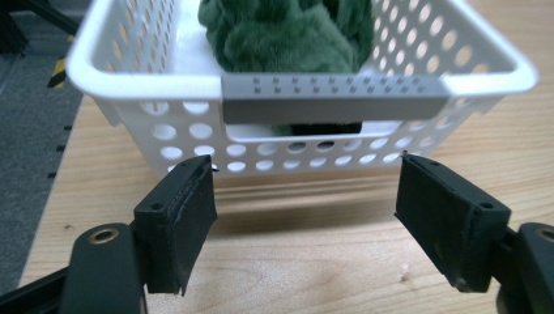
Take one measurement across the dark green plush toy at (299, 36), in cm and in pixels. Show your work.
True size ≈ 12.3 cm
Opposite edges: (207, 36), (371, 36)
Apparent size = 371 - 207 = 164 px
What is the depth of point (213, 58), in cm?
21.8
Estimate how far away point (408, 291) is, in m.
0.134
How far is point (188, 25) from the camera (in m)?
0.240
